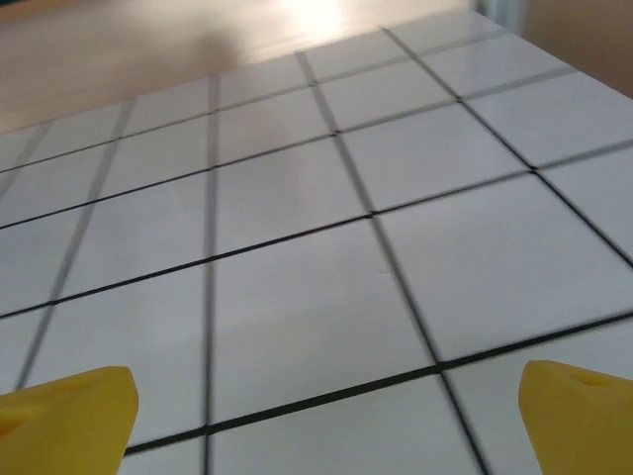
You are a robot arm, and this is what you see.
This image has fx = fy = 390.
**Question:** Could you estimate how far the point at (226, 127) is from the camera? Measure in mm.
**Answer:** 355 millimeters.

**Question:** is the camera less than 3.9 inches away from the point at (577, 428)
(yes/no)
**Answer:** Yes.

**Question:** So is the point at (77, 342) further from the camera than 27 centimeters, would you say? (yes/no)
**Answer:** No.

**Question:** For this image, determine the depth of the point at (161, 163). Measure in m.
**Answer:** 0.331 meters.

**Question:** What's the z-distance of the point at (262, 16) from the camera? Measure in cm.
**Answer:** 41.6 centimeters.

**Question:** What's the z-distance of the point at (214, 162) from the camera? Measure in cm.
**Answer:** 31.6 centimeters.

